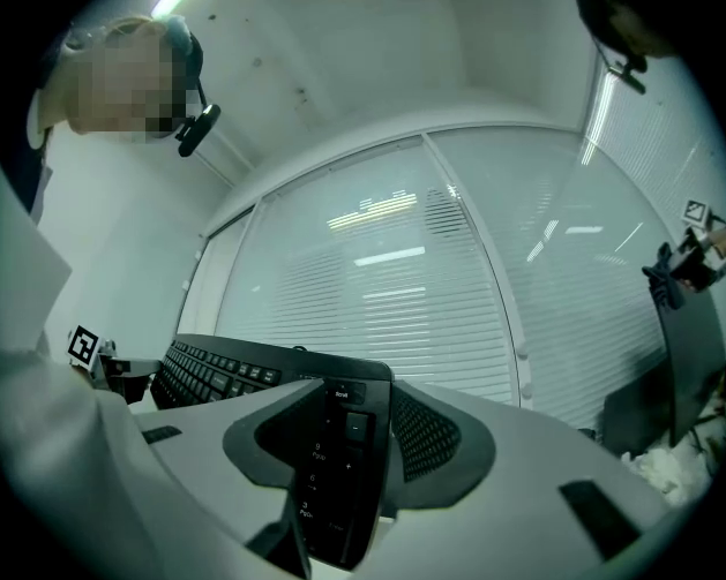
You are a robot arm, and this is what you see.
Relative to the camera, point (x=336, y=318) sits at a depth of 0.535 meters.
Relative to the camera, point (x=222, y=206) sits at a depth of 1.564 meters.
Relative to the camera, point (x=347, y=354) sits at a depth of 0.473 meters.
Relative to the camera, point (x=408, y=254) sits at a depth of 0.540 meters.
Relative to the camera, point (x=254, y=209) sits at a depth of 1.102 meters.
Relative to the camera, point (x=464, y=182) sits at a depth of 0.563 meters.
